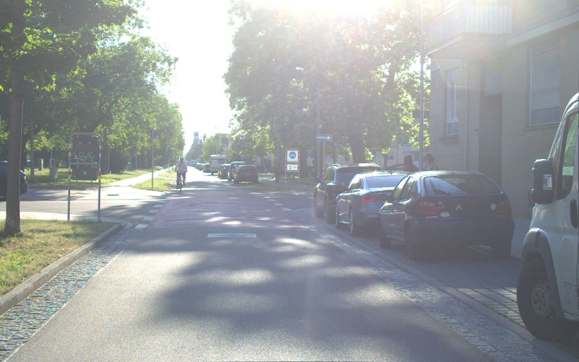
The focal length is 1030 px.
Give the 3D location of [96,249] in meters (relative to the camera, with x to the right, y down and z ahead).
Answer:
(-3.15, 1.19, 17.09)

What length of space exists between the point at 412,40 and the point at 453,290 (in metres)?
43.2

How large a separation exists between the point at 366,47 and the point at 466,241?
4047 cm

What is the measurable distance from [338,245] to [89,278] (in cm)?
714

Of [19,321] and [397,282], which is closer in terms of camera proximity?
[19,321]

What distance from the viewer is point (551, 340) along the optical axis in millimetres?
8930

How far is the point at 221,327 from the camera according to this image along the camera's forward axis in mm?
9303

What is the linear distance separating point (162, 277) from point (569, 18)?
1328cm

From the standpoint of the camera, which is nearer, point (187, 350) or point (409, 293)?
point (187, 350)

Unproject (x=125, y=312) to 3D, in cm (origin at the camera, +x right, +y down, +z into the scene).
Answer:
(-161, 134, 1029)

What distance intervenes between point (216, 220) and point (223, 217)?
1.23m

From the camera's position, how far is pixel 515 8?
2693 centimetres

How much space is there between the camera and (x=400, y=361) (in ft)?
26.5

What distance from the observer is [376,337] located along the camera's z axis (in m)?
9.06

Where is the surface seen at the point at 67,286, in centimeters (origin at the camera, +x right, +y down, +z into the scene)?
(-267, 131, 1252)

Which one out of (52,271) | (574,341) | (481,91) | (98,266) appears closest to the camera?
(574,341)

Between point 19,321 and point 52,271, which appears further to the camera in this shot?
point 52,271

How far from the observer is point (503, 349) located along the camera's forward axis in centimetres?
882

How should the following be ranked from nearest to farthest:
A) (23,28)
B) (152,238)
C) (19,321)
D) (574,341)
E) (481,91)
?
(574,341), (19,321), (23,28), (152,238), (481,91)

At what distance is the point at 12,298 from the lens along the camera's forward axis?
10.7 metres

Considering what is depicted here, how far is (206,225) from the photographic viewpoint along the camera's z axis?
978 inches

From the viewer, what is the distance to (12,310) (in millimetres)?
10235

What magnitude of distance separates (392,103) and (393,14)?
553 centimetres
